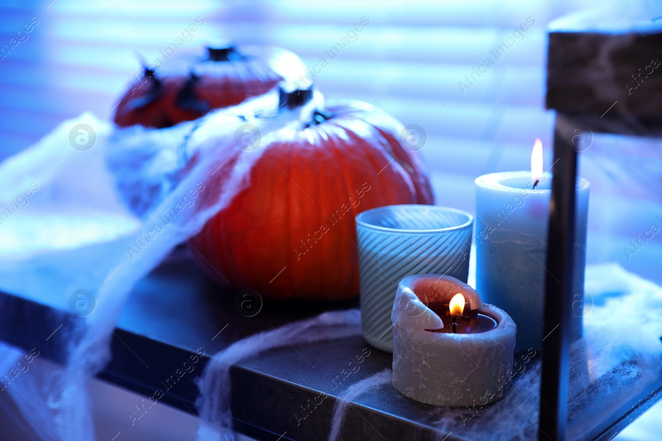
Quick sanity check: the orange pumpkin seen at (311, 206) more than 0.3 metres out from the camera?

Yes.

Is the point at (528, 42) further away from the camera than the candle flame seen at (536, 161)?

Yes.

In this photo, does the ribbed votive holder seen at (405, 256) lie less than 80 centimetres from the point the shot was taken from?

Yes.

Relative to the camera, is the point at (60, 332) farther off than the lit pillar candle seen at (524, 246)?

Yes.

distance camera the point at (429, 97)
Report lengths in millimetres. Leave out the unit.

806

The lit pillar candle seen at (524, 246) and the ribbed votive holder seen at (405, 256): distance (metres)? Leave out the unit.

0.070

